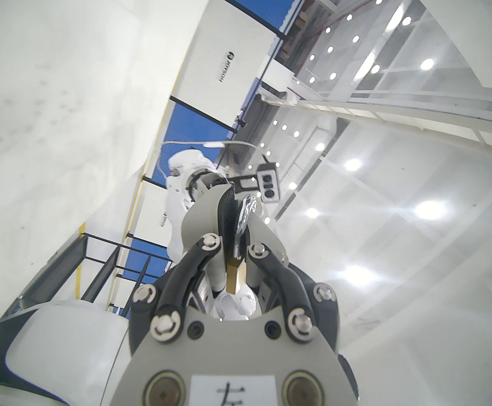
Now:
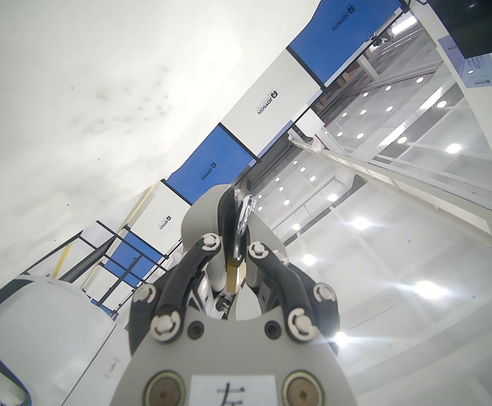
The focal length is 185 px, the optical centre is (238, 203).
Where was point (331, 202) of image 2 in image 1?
[320, 152]
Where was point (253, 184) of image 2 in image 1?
[240, 157]
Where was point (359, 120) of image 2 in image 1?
[328, 59]
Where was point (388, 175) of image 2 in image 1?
[369, 109]
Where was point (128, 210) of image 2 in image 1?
[125, 217]
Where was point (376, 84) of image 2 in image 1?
[336, 16]
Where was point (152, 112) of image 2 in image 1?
[58, 111]
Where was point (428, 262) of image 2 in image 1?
[424, 184]
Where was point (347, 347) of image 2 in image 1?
[365, 281]
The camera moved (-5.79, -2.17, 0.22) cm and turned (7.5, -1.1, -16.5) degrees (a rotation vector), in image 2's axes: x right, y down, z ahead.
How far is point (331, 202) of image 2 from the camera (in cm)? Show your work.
In image 1: (320, 152)
Lens distortion: small
With the camera's turn undone = (320, 152) rotated by (-7.5, 1.1, 16.5) degrees = (330, 202)
Shift in x = 330 - 331 = -1 px, too small to triangulate
Depth by eye ~ 1043.1 cm
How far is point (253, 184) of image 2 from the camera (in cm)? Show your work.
In image 1: (240, 157)
Lens distortion: small
With the camera's turn undone = (240, 157) rotated by (-7.5, 1.1, 16.5) degrees = (253, 185)
Shift in y = 185 - 184 = 1 px, too small to triangulate
Depth by eye ~ 1424.3 cm
